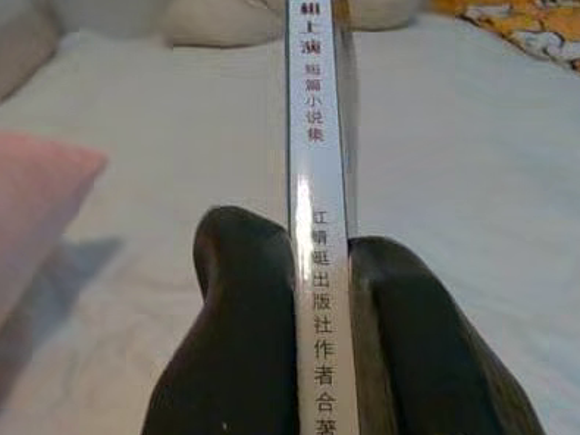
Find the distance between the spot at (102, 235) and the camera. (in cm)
49.4
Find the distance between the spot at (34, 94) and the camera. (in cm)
86.3
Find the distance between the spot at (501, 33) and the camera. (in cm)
99.2
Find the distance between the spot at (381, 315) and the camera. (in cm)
7.4
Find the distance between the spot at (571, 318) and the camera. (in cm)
37.8
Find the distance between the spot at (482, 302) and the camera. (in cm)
39.7
